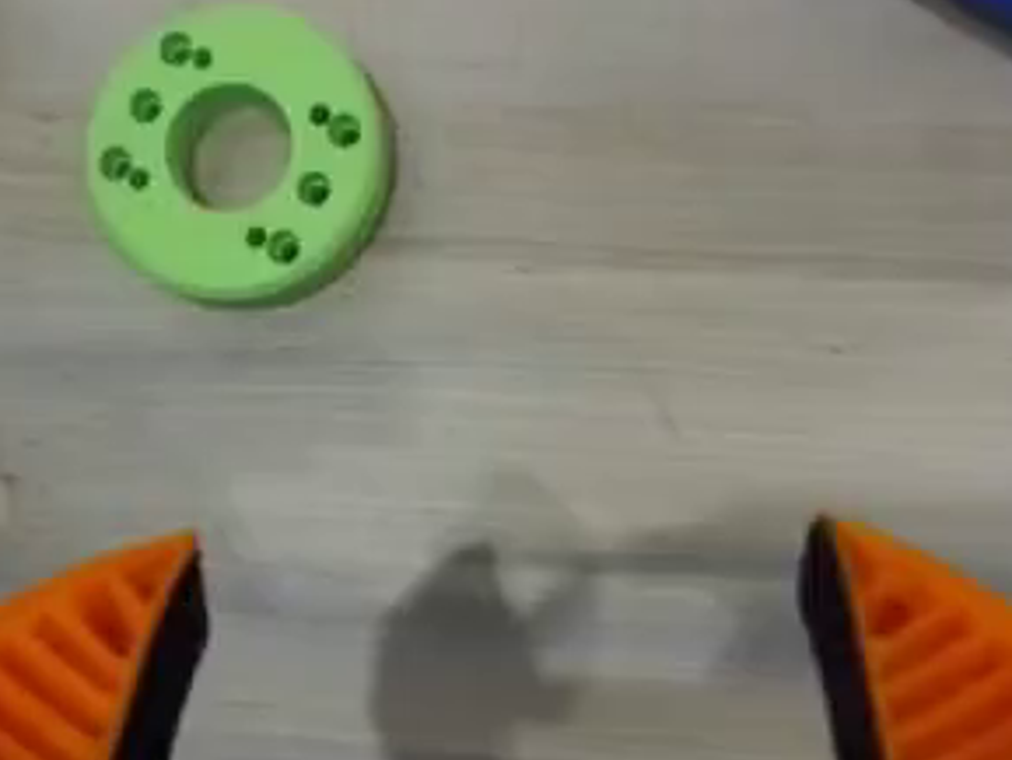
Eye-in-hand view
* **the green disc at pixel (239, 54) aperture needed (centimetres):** 9
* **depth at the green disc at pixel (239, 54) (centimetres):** 38
